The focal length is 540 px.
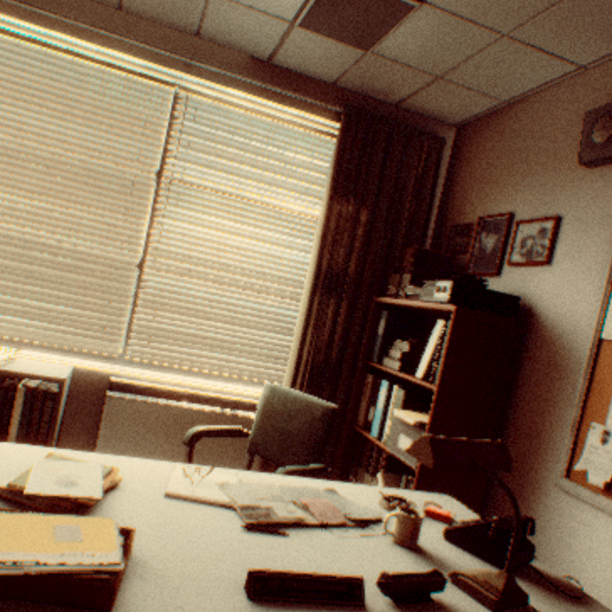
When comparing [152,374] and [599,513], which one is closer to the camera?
[599,513]

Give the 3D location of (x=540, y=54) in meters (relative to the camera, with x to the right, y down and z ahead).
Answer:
(1.36, -1.46, 3.28)

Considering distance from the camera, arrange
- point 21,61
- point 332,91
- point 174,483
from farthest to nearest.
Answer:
point 332,91 > point 21,61 > point 174,483

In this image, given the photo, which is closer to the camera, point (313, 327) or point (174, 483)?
point (174, 483)

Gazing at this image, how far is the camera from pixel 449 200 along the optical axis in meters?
4.49

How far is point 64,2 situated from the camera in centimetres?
367

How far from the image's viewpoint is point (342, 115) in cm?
433

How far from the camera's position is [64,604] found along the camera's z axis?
1.22m

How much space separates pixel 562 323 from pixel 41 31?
3.84 metres

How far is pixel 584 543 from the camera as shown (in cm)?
264

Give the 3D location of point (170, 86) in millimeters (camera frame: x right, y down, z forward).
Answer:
(-1015, -1619, 4038)

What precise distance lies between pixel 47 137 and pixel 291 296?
84.9 inches

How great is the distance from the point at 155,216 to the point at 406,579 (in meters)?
3.27

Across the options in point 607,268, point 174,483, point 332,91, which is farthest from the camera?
point 332,91

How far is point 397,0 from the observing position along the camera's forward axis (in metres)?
3.00

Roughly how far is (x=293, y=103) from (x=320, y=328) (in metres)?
1.74

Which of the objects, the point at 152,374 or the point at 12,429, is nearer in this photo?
the point at 12,429

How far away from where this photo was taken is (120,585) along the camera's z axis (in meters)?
1.35

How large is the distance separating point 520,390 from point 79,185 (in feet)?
10.9

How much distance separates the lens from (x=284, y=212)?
440 centimetres

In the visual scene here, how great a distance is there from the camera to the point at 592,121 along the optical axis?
3.07 metres

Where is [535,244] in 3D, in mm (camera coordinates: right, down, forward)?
(1408, -367, 3409)

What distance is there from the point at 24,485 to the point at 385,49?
3.25 meters
